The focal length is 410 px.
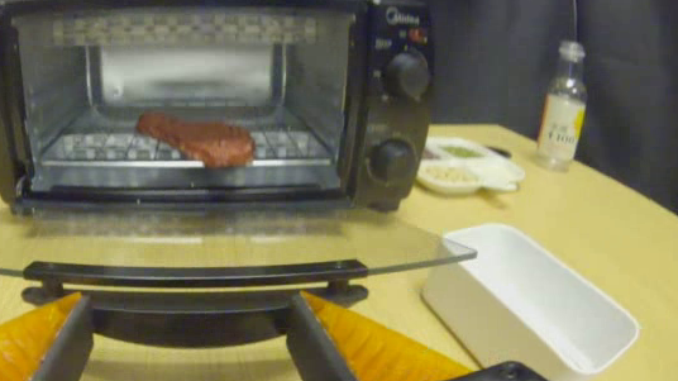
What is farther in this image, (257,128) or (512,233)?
(257,128)

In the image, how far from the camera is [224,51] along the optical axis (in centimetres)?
43.2

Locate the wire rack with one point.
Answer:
[305, 144]

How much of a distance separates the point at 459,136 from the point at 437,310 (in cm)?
44.4

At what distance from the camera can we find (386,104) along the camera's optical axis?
300 millimetres

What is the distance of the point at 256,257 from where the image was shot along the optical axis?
27.7cm

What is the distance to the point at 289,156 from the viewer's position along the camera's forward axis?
0.341 meters

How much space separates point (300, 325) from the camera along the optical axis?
13.7 cm

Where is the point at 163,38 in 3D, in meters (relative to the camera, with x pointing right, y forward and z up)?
(-0.144, 0.301, 0.150)

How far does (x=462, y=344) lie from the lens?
0.754 feet

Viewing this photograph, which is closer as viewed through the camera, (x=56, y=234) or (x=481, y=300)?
(x=481, y=300)

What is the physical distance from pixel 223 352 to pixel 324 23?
0.978ft

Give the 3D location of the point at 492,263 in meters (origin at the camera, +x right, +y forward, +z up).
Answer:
(0.113, 0.270, -0.060)

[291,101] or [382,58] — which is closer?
[382,58]

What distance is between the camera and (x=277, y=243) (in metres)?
0.299

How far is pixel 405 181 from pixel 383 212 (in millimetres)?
46

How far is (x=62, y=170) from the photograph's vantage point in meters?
0.266

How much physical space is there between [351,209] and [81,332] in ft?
0.890
